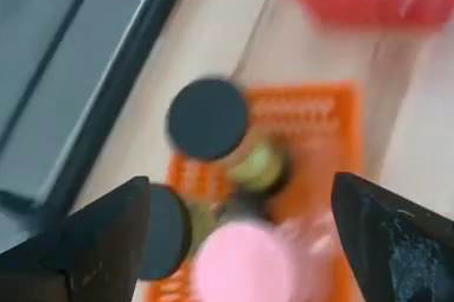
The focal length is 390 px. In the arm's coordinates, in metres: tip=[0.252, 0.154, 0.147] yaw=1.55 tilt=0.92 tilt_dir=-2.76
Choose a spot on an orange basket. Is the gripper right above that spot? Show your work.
Orange basket: at (308, 115)
Spot straight below the gripper: (344, 261)
Error right in the picture ≈ -0.003 m
Error up in the picture ≈ 0.086 m
Picture right, in the arm's axes = (cos(yaw), sin(yaw)) = (cos(1.55), sin(1.55)) = (0.021, 1.000)
Picture up, in the arm's axes = (-sin(yaw), cos(yaw)) = (-1.000, 0.021)
Move = error right × picture right + error up × picture up = -0.003 × (0.021, 1.000) + 0.086 × (-1.000, 0.021) = (-0.086, -0.001) m
Target = tip + move = (0.252, 0.154) + (-0.086, -0.001) = (0.166, 0.153) m
Length of the move = √((-0.086)² + (-0.001)²) = 0.086 m
Lined up (within 0.02 m)? 0.086 ≥ 0.02, so no
